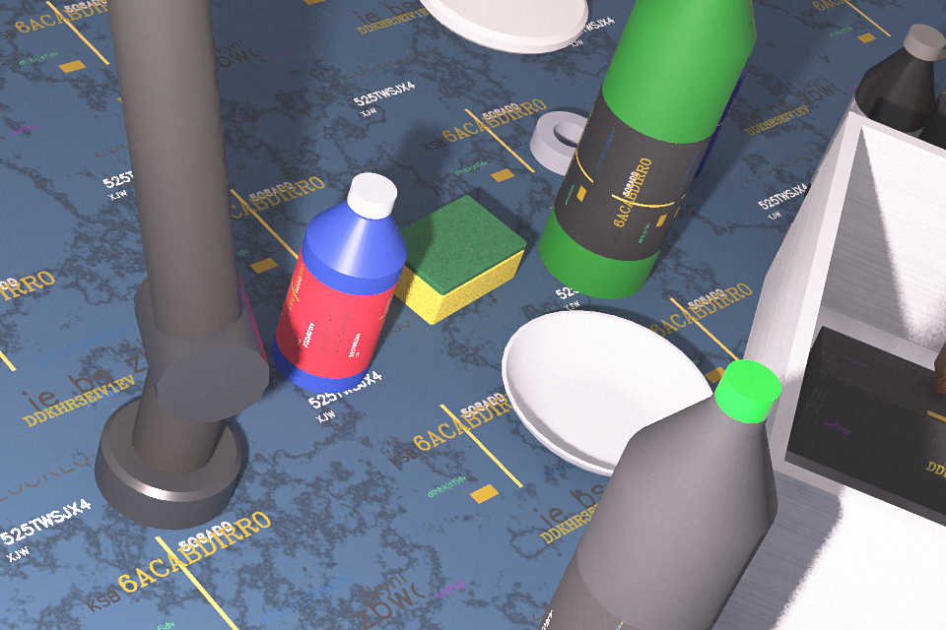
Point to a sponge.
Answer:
(455, 258)

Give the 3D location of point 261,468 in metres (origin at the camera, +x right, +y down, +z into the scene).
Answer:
(-0.137, 0.099, 1.337)

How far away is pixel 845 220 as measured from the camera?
1.566m

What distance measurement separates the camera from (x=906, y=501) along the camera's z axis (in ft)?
4.863

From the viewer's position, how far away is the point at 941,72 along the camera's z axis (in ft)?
6.333

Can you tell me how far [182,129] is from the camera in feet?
3.504

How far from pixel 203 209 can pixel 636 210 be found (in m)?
0.465

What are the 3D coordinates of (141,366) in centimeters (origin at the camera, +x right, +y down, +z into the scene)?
(-22.1, 3.4, 137.3)

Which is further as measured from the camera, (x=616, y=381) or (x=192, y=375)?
(x=616, y=381)

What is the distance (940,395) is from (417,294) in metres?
0.378

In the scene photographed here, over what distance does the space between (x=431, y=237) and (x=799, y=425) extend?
0.971 feet

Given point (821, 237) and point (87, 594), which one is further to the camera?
point (821, 237)

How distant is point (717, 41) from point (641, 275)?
22.2cm

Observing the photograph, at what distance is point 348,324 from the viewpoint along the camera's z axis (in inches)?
53.49

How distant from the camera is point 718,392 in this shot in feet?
3.454

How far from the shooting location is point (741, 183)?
1.713 metres

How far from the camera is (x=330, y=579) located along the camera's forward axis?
4.221ft

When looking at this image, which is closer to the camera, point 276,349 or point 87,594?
point 87,594
